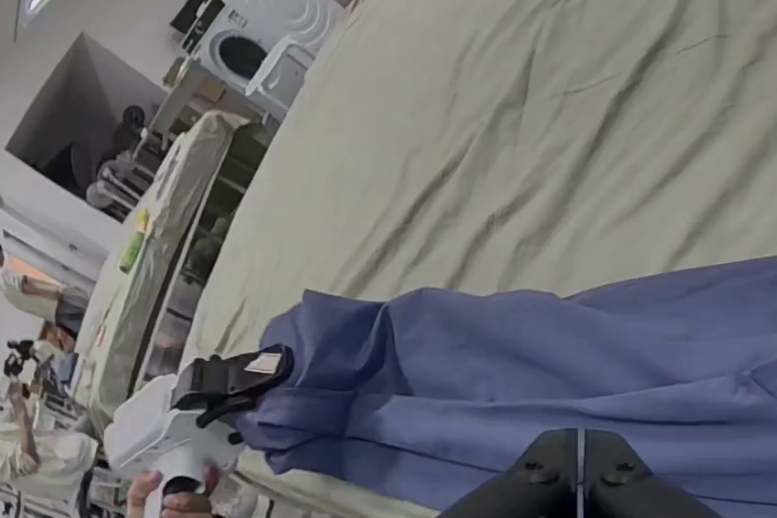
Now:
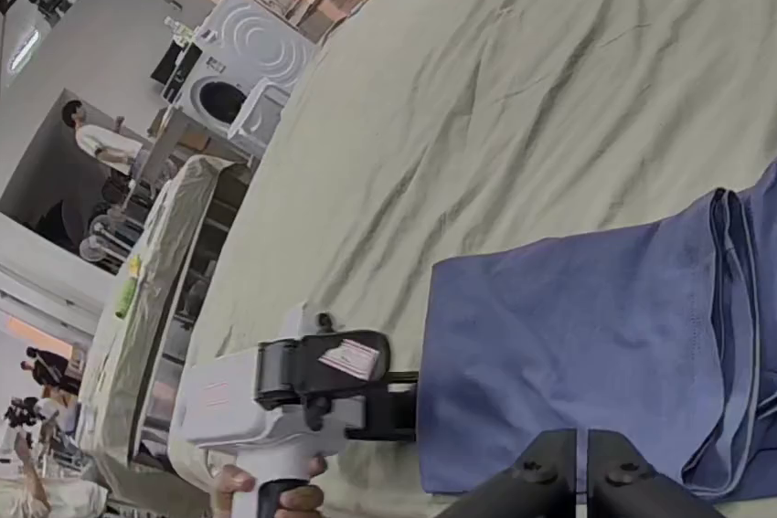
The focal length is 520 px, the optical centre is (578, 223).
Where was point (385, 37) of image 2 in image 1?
[423, 9]
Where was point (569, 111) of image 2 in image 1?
[640, 121]
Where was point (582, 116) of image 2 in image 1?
[655, 128]
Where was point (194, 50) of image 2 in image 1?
[216, 2]
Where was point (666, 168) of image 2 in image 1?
[751, 200]
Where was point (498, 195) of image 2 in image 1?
[557, 204]
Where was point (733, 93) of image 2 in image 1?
out of view
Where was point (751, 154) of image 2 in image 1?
out of view
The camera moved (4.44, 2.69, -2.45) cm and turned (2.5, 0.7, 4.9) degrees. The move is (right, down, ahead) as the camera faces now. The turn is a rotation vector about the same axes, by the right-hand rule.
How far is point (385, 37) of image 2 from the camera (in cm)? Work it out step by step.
Same point in image 1: (423, 9)
Lens distortion: too large to triangulate
Depth by eye ≈ 89.9 cm
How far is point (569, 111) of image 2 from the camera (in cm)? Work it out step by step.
Same point in image 1: (640, 121)
Lens distortion: small
With the camera's turn undone = (640, 121) rotated by (-2.5, -0.7, -4.9) degrees = (625, 140)
Disparity in x = 625 - 569 = 56 px
Pixels from centre = 625 - 578 = 47 px
Depth = (focal length × move right - pixels from centre × move ahead) / disparity = (520 × 4.44 - 47 × (-2.45)) / 56 = (2308.8 - (-115.15)) / 56 = 2423.95 / 56 = 43.3 cm
